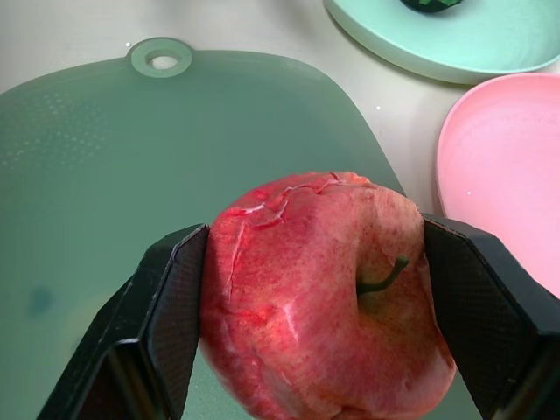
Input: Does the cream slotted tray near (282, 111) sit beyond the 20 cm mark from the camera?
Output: Not visible
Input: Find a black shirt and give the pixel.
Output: Black shirt not visible
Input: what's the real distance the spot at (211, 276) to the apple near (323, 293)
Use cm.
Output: 2.8 cm
